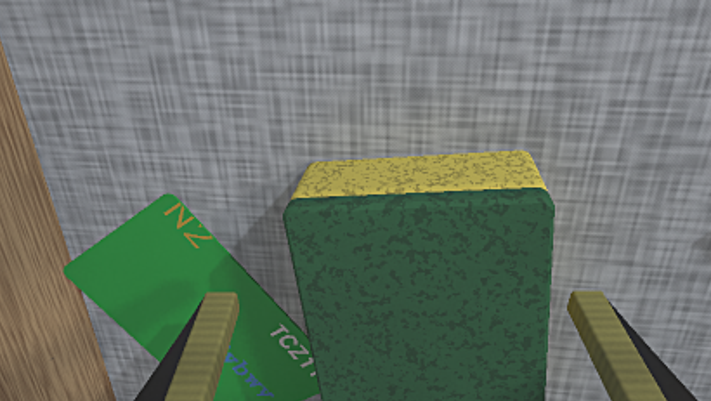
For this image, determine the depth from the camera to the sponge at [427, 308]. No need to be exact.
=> 11 cm
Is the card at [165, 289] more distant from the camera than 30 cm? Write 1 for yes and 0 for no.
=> 0
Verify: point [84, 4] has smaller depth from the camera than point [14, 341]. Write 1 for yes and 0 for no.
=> 1
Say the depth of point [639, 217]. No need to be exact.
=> 12 cm
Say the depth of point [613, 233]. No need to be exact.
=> 13 cm
